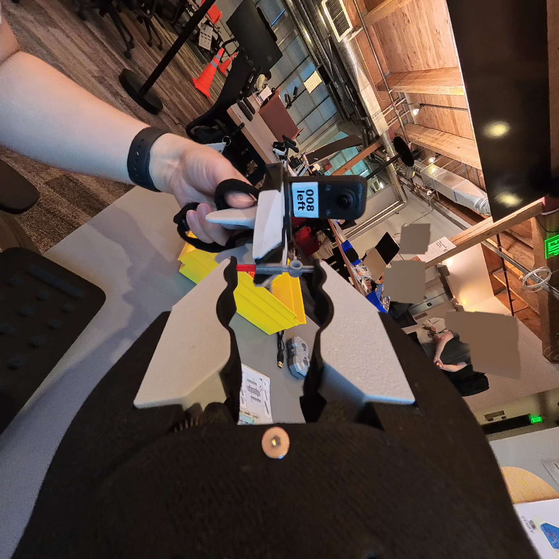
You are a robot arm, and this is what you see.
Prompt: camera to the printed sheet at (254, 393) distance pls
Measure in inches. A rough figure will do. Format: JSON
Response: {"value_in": 17}

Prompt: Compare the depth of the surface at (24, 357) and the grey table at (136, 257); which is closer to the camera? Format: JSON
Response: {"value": "surface at (24, 357)"}

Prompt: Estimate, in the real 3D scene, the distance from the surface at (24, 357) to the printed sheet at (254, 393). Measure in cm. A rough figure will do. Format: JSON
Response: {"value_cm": 32}

